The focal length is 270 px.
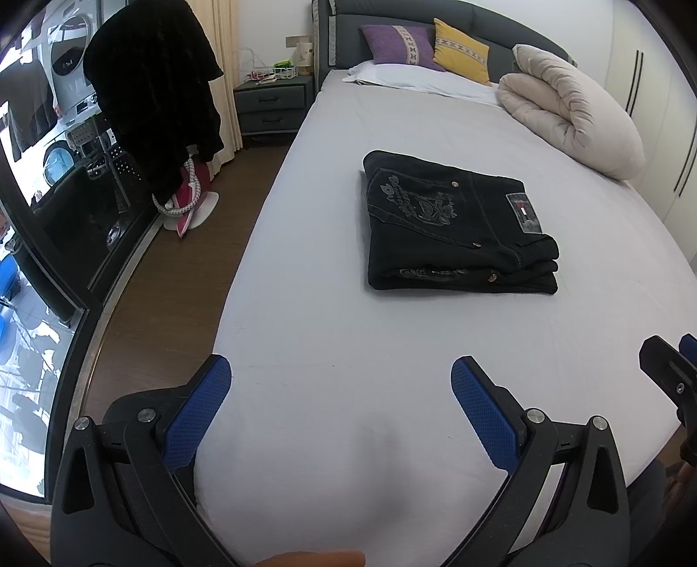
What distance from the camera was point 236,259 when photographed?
1203 millimetres

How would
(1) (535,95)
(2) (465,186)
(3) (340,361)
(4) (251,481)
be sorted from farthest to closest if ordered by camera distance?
(1) (535,95) > (2) (465,186) > (3) (340,361) > (4) (251,481)

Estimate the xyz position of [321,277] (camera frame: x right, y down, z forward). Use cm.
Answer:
(-2.4, -0.9, 31.8)

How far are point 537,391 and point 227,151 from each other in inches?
75.83

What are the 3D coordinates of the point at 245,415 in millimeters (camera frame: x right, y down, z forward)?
(-88, 119, 214)

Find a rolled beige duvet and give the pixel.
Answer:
(571,109)

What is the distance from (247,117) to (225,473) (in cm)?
186.0

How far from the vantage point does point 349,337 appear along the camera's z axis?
269 mm

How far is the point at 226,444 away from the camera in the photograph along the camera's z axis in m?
0.194

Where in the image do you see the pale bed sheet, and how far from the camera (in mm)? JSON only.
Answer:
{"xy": [349, 332], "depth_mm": 273}

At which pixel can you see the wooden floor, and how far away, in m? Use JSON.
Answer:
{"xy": [174, 279], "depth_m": 1.142}

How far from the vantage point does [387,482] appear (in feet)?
0.591

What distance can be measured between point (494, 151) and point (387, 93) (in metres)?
0.579

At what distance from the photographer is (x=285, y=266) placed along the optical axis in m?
0.327

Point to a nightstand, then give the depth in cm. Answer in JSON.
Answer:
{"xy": [272, 103], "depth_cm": 135.0}

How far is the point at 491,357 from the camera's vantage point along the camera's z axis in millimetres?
252

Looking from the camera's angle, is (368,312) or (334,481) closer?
(334,481)

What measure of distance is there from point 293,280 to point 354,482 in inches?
8.92

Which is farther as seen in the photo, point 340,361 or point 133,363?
point 133,363

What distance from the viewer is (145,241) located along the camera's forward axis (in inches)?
49.12

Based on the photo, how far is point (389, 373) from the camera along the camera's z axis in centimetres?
24.5
